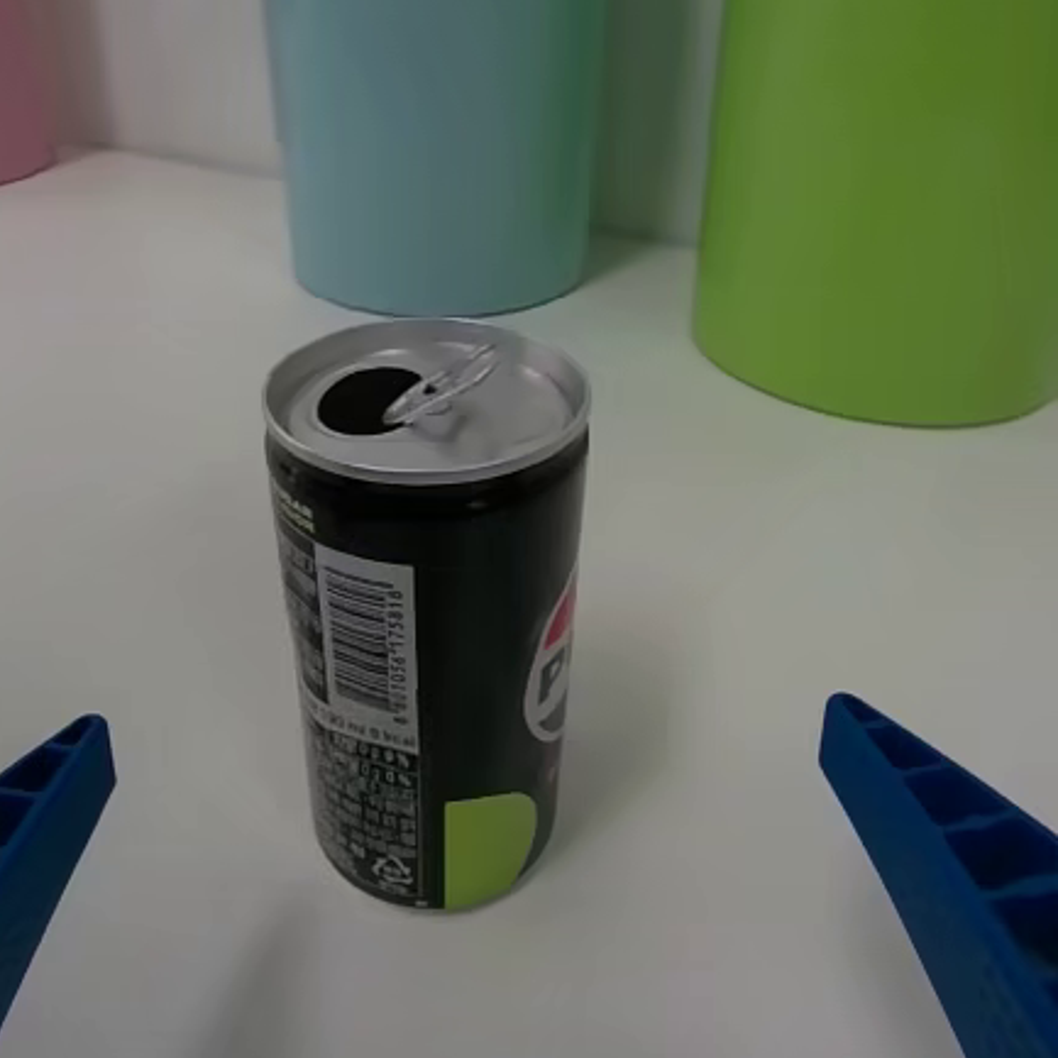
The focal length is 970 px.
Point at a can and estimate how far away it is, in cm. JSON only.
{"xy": [426, 614], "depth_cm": 14.3}
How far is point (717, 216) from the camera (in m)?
0.370
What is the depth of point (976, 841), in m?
0.109
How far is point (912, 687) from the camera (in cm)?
23.9
